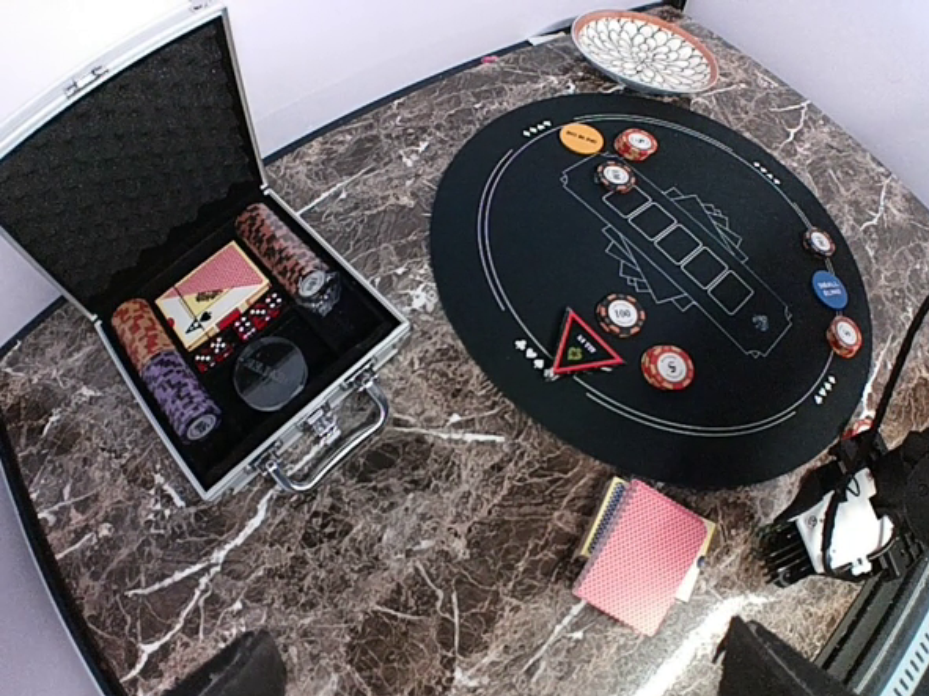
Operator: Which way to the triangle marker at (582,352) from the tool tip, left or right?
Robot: Right for the triangle marker at (582,352).
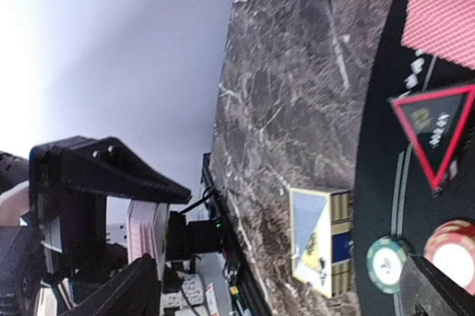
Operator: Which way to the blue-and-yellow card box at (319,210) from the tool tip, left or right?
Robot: Right for the blue-and-yellow card box at (319,210).
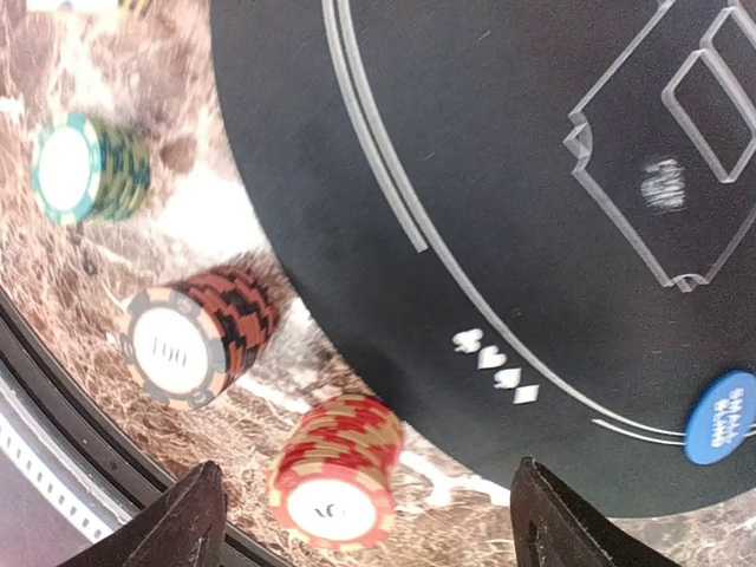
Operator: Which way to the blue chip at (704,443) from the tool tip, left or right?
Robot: Right for the blue chip at (704,443).
